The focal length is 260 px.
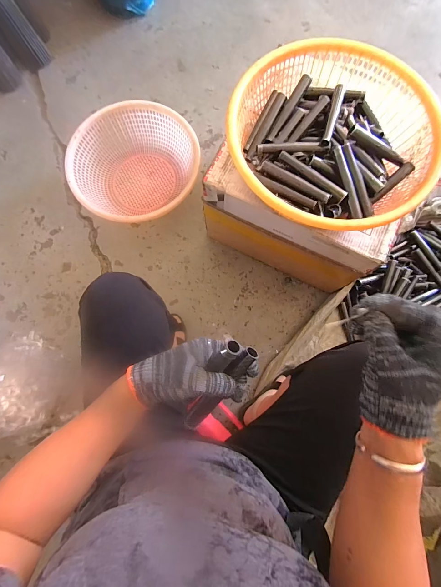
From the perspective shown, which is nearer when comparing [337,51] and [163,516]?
[163,516]

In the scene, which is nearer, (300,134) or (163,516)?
(163,516)

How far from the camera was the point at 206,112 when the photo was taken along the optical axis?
975mm

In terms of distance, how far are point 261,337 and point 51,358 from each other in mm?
618

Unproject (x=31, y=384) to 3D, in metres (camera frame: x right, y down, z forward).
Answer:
(-0.480, 0.231, 0.671)

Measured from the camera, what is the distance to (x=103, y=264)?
34.32 inches

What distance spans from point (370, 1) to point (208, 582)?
177.7 centimetres

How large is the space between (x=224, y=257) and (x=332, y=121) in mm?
474

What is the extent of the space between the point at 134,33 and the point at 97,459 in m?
1.400

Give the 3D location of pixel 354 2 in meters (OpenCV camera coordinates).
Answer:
(0.554, -1.206, 1.087)

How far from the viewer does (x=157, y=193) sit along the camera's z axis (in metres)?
0.923

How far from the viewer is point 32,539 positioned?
0.254 meters

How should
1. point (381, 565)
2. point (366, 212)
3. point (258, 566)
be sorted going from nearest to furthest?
point (258, 566) → point (381, 565) → point (366, 212)

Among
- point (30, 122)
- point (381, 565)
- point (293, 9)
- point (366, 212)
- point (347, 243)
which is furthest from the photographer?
point (293, 9)

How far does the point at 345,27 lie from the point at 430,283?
1.078 metres

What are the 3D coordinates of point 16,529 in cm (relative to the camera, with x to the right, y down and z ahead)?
(-19.3, 22.3, 24.9)

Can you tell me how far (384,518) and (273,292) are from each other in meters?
0.640

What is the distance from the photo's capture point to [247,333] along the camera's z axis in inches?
32.84

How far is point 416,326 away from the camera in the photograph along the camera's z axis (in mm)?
241

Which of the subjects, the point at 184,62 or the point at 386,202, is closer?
the point at 386,202

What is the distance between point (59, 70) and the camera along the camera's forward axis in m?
0.979

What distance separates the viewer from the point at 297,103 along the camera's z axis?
564mm

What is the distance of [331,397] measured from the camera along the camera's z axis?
468mm
